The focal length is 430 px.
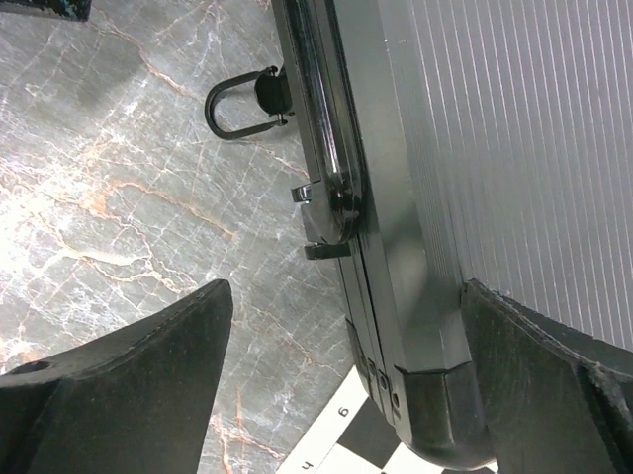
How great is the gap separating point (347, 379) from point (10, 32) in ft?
0.794

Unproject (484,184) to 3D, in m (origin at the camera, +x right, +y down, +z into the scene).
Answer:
(0.062, -0.019, 0.153)

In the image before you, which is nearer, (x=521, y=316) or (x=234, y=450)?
(x=521, y=316)

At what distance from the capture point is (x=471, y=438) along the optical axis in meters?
0.153

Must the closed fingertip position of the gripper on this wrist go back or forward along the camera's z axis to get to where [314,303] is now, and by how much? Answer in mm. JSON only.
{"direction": "forward", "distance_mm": 94}

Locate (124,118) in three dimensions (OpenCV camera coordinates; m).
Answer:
(-0.094, -0.059, 0.219)

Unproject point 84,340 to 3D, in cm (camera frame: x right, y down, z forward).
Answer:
(-11.5, 5.2, 22.2)

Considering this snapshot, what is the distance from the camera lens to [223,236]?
0.231m

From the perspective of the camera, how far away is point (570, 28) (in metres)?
0.154

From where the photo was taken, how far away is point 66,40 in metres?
0.212

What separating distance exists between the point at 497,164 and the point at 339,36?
72 mm

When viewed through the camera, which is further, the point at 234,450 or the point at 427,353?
the point at 234,450

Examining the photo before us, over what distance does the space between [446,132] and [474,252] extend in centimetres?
4.5

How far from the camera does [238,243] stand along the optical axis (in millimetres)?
233

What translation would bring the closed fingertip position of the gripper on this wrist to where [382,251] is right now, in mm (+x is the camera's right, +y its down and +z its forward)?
(13, -12, 2)

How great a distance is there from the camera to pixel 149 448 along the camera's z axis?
0.091 m

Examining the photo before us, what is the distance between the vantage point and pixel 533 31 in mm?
151

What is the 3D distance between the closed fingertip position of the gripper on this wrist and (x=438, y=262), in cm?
3.4

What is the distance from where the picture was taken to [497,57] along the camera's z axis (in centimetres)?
14.9

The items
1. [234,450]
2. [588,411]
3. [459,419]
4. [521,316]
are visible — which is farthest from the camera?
[234,450]

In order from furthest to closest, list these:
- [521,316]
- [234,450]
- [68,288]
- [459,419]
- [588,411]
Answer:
[234,450]
[68,288]
[459,419]
[521,316]
[588,411]

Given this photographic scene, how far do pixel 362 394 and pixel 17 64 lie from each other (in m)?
0.243

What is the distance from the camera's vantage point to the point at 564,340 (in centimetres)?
8.5

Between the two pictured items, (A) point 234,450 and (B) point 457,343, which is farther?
(A) point 234,450

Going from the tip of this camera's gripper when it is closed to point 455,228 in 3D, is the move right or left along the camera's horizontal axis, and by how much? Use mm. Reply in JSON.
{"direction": "right", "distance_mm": 40}

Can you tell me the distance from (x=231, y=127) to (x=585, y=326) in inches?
7.53

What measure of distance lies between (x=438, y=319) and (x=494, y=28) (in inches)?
4.20
